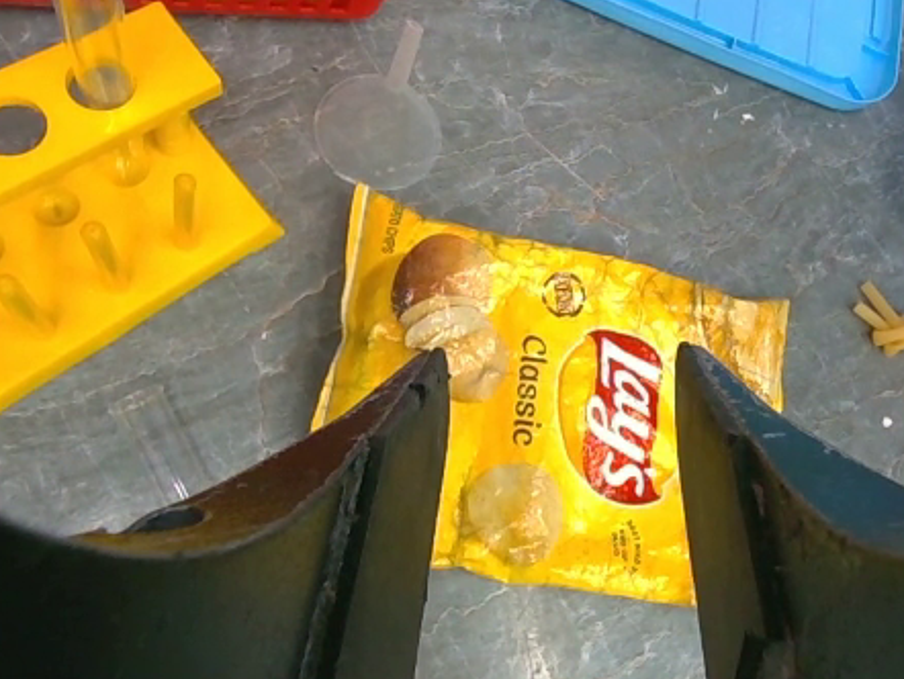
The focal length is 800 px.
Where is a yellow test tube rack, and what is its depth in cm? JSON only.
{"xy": [41, 252], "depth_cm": 32.5}
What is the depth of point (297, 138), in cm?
39.3
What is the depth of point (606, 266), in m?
0.42
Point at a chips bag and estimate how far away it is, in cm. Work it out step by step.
Pixel: (561, 493)
Edges: (492, 574), (580, 253)
Size in pixels = √((580 - 492)² + (574 - 253)²) = 333 px
True size ≈ 16.1 cm
Depth = focal length × true size / size in pixels = 800 × 16.1 / 333 = 38.7 cm
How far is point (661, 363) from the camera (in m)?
0.42
